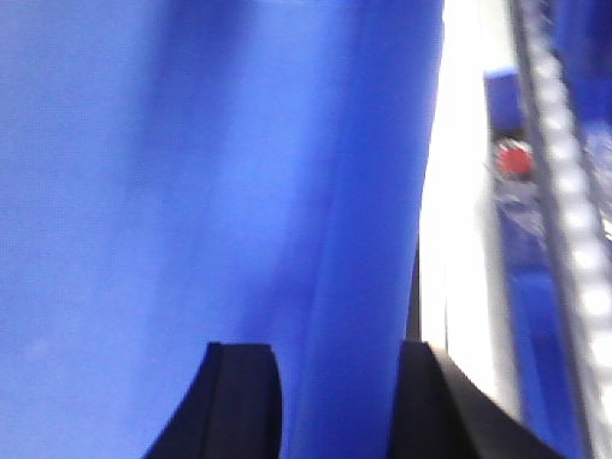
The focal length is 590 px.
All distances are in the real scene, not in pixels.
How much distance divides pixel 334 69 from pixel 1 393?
8.53 inches

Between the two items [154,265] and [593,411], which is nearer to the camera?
[154,265]

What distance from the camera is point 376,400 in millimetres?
94

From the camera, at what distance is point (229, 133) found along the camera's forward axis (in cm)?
29.6

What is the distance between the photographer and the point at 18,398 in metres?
0.269

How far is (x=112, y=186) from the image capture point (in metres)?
0.293

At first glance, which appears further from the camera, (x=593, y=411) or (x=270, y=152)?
(x=593, y=411)

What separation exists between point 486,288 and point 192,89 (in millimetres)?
225

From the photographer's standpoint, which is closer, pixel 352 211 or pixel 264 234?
pixel 352 211

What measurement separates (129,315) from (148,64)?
130 mm

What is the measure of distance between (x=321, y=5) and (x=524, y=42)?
1.048 ft

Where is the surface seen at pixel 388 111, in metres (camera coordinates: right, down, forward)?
(0.018, -0.026, 0.127)

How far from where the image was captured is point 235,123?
0.298 metres

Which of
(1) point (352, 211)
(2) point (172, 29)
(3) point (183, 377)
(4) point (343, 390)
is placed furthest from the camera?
(2) point (172, 29)

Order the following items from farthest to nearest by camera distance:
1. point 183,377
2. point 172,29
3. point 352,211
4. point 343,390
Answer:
point 172,29
point 183,377
point 352,211
point 343,390

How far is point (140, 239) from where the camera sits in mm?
284

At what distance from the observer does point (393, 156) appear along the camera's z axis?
0.121 meters

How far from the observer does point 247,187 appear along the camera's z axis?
11.33 inches

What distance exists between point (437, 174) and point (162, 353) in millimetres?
259

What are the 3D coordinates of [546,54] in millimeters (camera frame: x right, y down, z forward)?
(218, -159, 536)

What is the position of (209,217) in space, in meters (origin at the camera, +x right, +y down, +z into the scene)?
(-0.046, -0.006, 0.285)

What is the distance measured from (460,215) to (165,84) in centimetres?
22.7

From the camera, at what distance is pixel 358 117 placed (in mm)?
127
